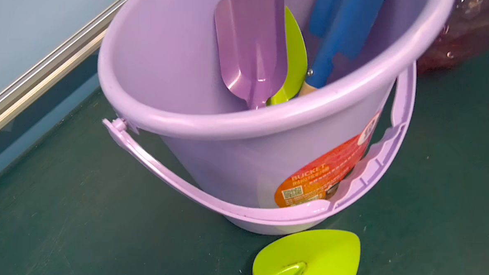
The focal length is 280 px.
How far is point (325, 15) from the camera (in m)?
0.221
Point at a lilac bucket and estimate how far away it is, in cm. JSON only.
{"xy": [241, 150], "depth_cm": 13.7}
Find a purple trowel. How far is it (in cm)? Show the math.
Pixel: (250, 14)
Endpoints: (218, 51), (286, 43)
Span in the image = √((286 - 218)² + (51 - 43)²) = 68 px
Actual span ≈ 6.2 cm
Depth = focal length · actual span / span in the image = 280 · 6.2 / 68 = 25.5 cm
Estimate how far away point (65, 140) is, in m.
0.434
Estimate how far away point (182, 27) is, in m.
0.236
